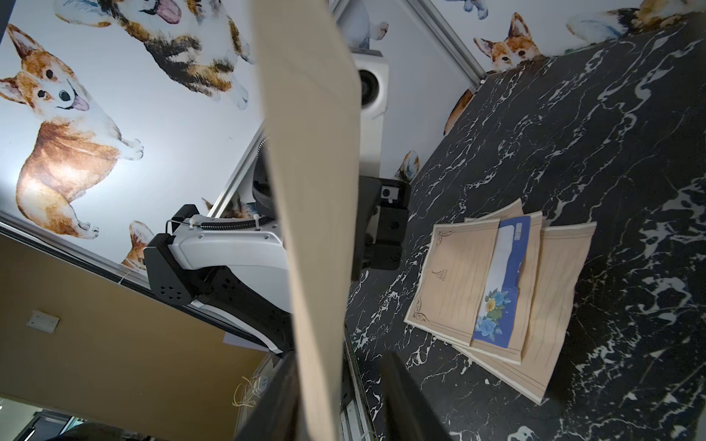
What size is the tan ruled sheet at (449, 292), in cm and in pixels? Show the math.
Real span ≈ 18.7 cm
Endpoints: (436, 335), (471, 222)
Span in pixels = √((471 - 436)² + (335 - 222)²) = 118 px
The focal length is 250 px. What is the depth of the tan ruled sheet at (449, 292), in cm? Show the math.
Distance from the camera = focal length · real span / span in pixels = 250 · 18.7 / 118 = 39.6 cm
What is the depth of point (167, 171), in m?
0.67
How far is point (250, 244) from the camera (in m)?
0.32
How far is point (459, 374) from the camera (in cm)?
34.3
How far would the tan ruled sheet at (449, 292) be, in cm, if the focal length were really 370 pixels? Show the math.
Distance from the camera = focal length · real span / span in pixels = 370 · 18.7 / 118 = 58.6 cm
